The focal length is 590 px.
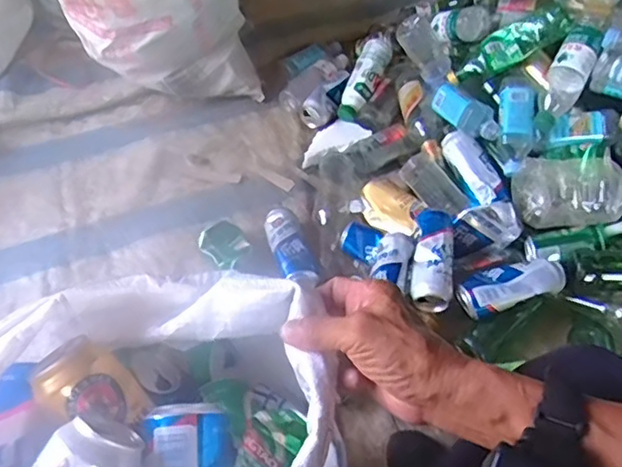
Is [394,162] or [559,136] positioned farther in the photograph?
[394,162]

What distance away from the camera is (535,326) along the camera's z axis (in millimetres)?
976

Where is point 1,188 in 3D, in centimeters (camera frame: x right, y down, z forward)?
(-66.9, -9.8, 127.3)

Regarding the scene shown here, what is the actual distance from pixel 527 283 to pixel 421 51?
51.7 cm

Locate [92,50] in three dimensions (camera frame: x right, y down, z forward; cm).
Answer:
(-48.0, -40.2, 129.4)

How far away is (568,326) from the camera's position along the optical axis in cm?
97.4

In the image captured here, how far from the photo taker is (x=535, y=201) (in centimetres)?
100.9

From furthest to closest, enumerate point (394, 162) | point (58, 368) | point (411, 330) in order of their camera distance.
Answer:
point (394, 162) > point (58, 368) > point (411, 330)

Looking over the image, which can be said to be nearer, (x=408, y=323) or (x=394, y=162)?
(x=408, y=323)

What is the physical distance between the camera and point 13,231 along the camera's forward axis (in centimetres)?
117.8

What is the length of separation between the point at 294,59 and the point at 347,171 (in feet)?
1.270

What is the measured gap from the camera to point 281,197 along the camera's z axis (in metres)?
1.188

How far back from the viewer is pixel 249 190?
1.212 m

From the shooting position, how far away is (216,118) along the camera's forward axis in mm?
1377

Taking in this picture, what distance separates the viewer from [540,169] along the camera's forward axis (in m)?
1.001

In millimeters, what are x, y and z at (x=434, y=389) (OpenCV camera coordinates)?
(78, 98, 371)

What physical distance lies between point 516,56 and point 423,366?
0.900m

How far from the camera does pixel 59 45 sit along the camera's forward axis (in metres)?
1.515

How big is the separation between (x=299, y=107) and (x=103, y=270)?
0.552 meters

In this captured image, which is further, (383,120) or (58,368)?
(383,120)

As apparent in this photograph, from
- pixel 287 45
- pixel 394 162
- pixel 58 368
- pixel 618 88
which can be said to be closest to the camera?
pixel 58 368

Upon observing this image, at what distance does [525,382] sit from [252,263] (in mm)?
701

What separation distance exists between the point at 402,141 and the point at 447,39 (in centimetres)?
24.3
